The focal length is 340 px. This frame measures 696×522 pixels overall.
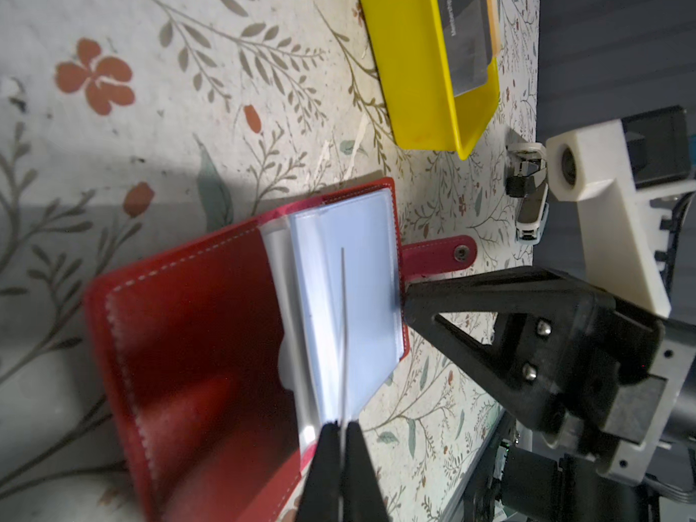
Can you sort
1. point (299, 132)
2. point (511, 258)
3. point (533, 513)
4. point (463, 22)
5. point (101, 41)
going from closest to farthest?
point (101, 41) → point (299, 132) → point (463, 22) → point (533, 513) → point (511, 258)

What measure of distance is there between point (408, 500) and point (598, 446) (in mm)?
150

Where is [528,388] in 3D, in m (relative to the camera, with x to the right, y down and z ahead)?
(0.080, 0.052, 0.156)

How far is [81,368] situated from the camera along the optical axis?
3.30 inches

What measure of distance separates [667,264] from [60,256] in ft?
0.794

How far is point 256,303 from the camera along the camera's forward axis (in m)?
0.110

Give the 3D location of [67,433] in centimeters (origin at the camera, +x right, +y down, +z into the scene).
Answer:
(-6.9, 3.9, 8.3)

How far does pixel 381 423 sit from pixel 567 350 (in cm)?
11.0

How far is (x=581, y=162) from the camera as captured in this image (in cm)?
15.3

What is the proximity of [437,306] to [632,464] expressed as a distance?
87 mm

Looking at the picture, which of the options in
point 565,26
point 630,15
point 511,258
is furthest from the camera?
point 565,26

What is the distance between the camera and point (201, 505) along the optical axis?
9.3 cm

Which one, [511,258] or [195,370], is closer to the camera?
[195,370]

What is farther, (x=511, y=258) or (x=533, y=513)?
(x=511, y=258)

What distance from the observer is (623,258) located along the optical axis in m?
0.157

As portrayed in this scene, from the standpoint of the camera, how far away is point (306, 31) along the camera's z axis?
0.139m

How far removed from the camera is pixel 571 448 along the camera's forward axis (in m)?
0.142

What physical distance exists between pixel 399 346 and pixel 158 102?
6.17 inches

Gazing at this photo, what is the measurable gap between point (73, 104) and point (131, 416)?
0.230 ft

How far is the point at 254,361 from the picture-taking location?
10.9 cm

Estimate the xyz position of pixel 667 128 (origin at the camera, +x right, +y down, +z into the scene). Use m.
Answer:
(0.131, -0.051, 0.142)

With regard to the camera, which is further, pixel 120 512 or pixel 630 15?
pixel 630 15

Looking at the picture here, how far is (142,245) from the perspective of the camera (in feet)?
0.306
